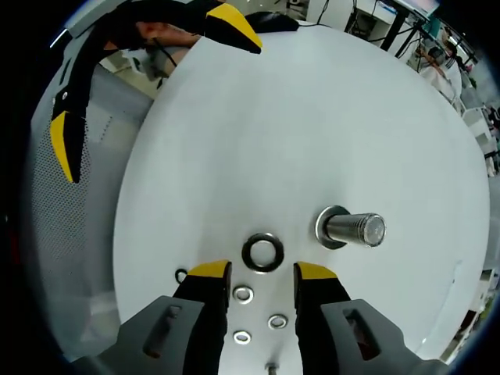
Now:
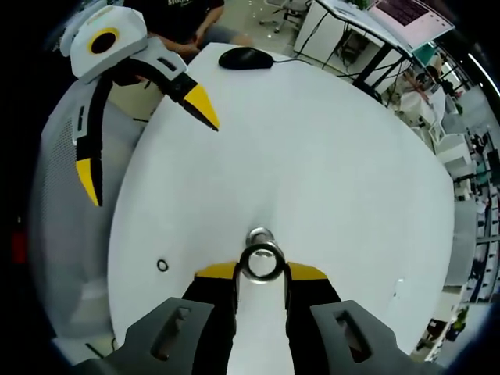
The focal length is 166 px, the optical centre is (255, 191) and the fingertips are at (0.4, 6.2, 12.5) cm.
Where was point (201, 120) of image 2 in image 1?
[236, 45]
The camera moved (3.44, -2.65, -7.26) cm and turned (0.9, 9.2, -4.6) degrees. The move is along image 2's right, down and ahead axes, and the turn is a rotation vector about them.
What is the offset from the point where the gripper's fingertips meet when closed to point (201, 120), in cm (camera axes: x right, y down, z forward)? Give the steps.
Same point in image 1: (236, 45)
Lens distortion: too large to triangulate
Estimated depth ≈ 14.8 cm
Right of the camera ≈ -5.3 cm
Down from the camera ≈ -7.0 cm
From the fingertips = (right, down, depth) - fingertips = (-5.3, -7.0, 14.8) - (0.4, 6.2, 12.5) = (-5.7, -13.2, 2.3) cm
Would closing now pinch that exact spot? no
